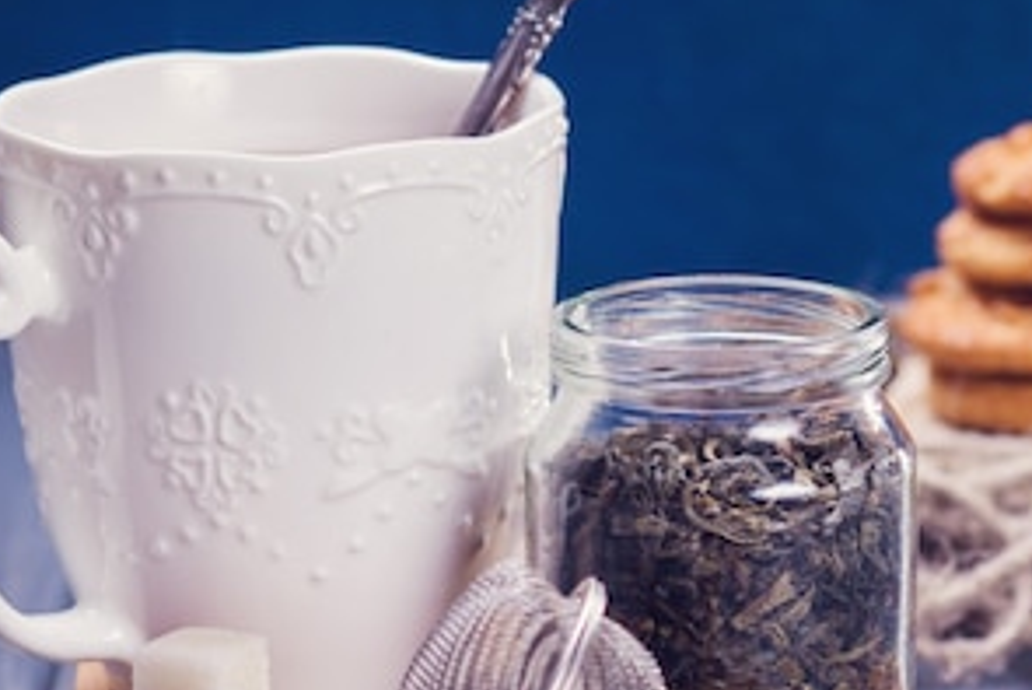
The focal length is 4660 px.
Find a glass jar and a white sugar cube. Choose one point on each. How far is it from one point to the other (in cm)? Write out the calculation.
Glass jar: pixel (736, 513), depth ≈ 75.6 cm
White sugar cube: pixel (201, 681), depth ≈ 75.7 cm
Difference across the image ≈ 9.1 cm
Depth difference = 75.7 − 75.6 = 0.1 cm
Total distance = √(difference across the image² + depth difference²) = √(9.1² + 0.1²) = 9.1 cm
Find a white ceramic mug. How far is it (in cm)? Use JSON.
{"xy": [243, 348], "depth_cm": 75.6}
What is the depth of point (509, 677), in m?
0.721
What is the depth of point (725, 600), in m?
0.756
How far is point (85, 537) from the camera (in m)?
0.788
